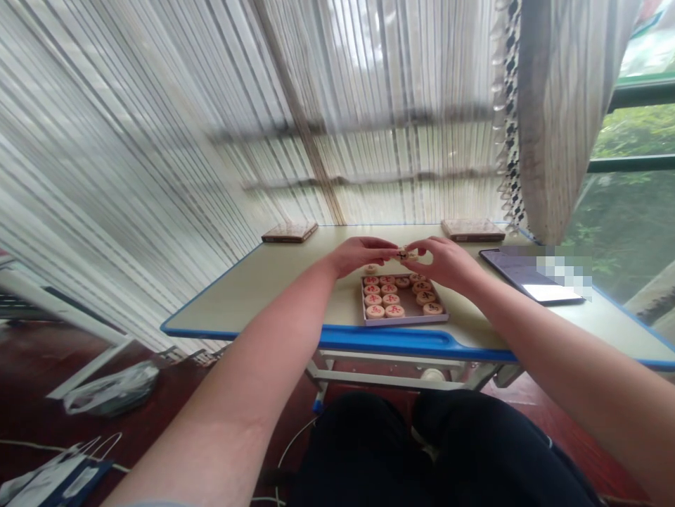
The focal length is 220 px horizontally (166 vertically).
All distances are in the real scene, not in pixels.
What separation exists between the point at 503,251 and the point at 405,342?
1.241 ft

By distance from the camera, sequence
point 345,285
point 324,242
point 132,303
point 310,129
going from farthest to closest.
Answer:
1. point 132,303
2. point 324,242
3. point 310,129
4. point 345,285

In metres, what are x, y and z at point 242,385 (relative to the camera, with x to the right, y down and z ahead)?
(-0.086, 0.162, 0.215)

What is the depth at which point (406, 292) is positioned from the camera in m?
0.374

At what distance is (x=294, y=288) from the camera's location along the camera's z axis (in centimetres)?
29.8

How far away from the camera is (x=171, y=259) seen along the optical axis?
0.695m

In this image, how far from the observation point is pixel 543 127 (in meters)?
0.302

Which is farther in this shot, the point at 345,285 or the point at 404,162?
the point at 404,162

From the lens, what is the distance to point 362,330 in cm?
29.7

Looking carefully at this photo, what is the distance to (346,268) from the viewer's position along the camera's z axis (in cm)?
34.7

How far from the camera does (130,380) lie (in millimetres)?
1100

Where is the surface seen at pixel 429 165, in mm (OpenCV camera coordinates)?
(211, -264, 475)

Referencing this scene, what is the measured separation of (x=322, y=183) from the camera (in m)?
0.557

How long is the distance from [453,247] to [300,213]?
0.478m

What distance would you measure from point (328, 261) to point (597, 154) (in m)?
5.951

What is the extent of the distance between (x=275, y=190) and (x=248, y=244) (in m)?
0.221

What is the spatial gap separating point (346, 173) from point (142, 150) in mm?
402

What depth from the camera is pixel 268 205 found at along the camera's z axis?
658 mm

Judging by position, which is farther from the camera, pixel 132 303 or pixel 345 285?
pixel 132 303

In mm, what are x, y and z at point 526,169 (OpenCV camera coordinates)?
(331, -194, 349)

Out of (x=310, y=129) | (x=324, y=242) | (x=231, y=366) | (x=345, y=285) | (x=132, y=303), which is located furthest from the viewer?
(x=132, y=303)

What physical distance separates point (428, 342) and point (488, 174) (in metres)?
0.489
